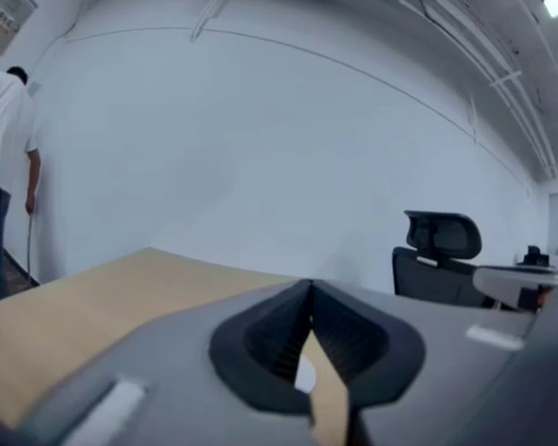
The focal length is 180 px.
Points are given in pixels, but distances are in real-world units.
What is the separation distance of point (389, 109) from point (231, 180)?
1.154 metres

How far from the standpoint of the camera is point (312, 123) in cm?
87.1

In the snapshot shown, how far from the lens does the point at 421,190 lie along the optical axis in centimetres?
99.7

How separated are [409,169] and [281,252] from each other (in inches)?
39.71

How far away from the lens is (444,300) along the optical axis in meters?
0.481

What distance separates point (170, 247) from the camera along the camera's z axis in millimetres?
808

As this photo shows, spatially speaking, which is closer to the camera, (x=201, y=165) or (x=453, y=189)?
(x=201, y=165)

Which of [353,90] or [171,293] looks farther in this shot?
[353,90]

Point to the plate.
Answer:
(304, 371)

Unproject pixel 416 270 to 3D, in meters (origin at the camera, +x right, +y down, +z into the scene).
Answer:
(0.578, 0.227, 0.627)

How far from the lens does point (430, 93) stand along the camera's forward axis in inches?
37.31

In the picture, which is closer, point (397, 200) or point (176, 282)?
point (176, 282)

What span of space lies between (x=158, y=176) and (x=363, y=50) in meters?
1.627

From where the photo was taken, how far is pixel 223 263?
33.33 inches

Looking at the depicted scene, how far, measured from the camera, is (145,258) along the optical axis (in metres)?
0.663

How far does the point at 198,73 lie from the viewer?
763 millimetres

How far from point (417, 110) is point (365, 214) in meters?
1.002

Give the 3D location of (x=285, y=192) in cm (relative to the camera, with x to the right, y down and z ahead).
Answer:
(3.1, -15.3, 87.8)
